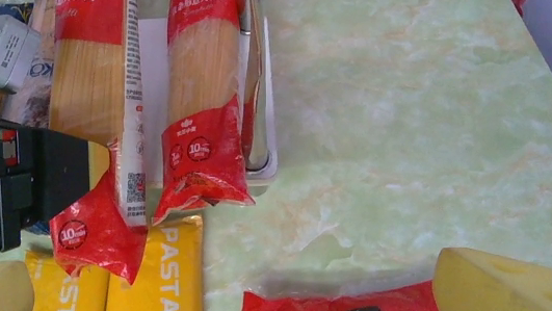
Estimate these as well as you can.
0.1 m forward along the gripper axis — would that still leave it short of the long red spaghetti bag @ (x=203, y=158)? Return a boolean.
true
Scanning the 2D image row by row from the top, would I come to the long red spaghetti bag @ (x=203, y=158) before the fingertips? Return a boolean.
true
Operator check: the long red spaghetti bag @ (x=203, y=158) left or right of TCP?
left
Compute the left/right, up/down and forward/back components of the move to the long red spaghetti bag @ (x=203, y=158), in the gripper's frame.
left by 0.017 m, down by 0.086 m, forward by 0.196 m
